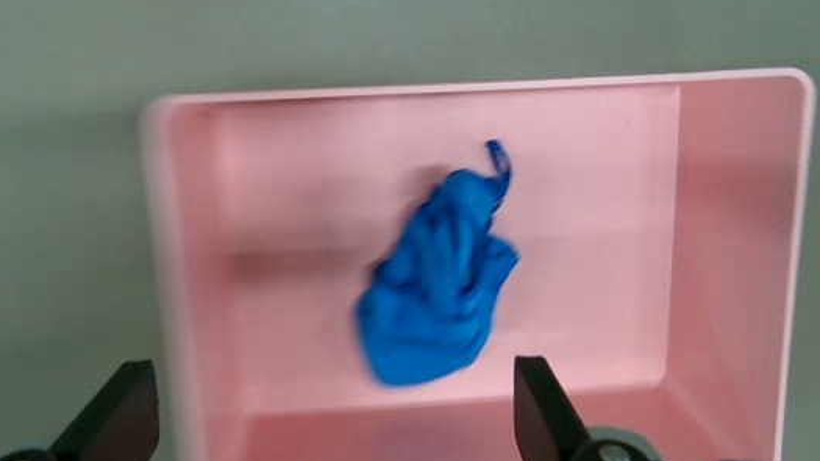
What left-right shift would put the TCP in line with the box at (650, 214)? Give it in millimeters. Answer in a sentence.
Seen from the wrist camera, the box is offset from the fingertips by 196mm to the right.

How far away from the fingertips is the fabric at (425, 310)? Give it in millimeters. Tell me briefly.
Distance from the fingertips to the fabric: 224mm.

Estimate how much forward motion is left before the fingertips draw even with the box. Give it in millimeters. Answer in a sentence.
Looking down the gripper's axis, the fingertips are behind the box by 235mm.

